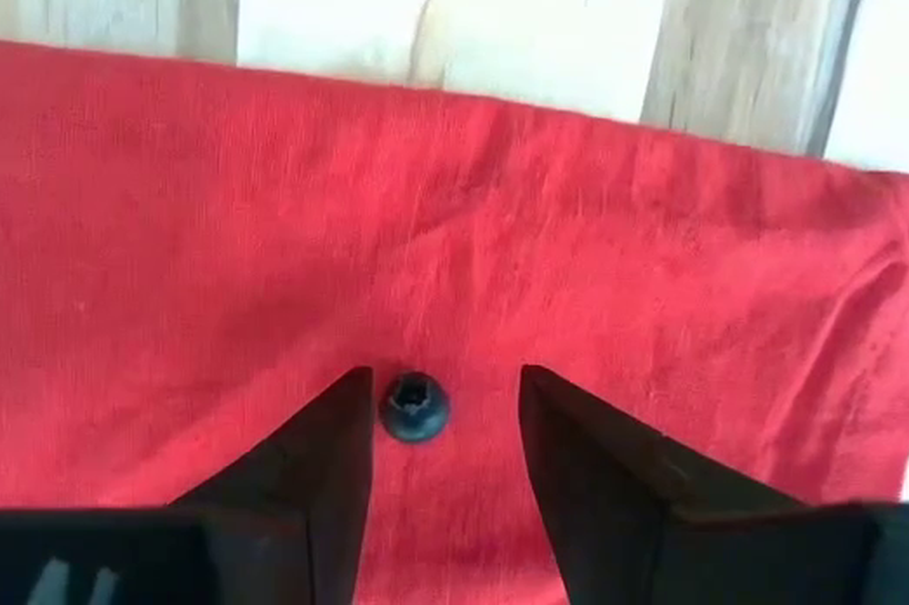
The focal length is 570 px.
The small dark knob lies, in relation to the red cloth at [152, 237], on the right side of it in the image.
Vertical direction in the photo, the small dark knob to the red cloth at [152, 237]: up.
